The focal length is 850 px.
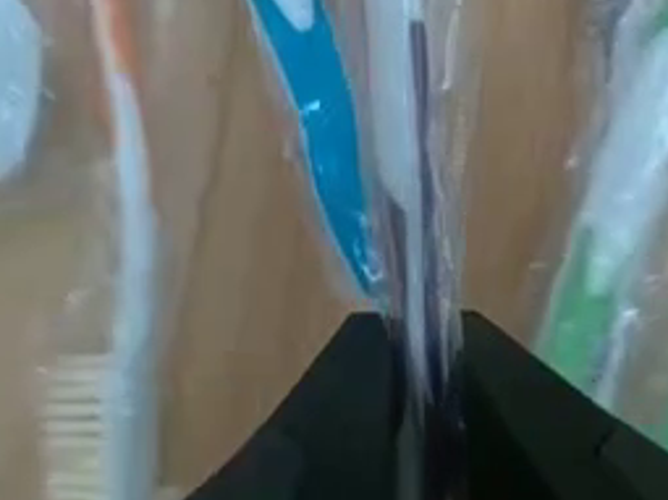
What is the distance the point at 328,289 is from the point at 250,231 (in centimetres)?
1.8

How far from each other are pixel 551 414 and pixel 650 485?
0.045ft

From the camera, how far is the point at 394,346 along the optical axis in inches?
3.78

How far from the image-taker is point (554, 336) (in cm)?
16.5

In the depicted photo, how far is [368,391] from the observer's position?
8.2cm

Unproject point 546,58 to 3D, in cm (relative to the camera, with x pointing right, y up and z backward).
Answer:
(4.8, 4.3, -18.8)

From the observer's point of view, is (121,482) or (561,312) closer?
(121,482)

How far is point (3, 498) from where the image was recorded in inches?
5.49

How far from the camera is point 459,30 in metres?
0.184

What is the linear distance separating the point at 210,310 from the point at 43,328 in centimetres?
2.9

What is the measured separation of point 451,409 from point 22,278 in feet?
0.291

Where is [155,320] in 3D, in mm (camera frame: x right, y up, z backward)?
(-31, -12, -152)

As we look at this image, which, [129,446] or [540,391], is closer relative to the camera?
[540,391]

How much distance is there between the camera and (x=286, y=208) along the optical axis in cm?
16.4

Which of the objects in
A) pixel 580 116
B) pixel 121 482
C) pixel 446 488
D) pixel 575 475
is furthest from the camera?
pixel 580 116

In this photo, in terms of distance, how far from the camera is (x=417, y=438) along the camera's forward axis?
9.9cm

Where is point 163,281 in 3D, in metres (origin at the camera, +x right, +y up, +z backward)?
(-0.031, -0.005, -0.154)

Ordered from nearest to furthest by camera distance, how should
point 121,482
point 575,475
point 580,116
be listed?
point 575,475 → point 121,482 → point 580,116

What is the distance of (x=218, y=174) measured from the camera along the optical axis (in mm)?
161

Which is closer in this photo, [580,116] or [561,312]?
[561,312]

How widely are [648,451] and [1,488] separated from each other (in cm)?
10.8

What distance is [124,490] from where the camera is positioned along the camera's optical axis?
5.69 inches

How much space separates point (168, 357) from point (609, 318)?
8.7 cm
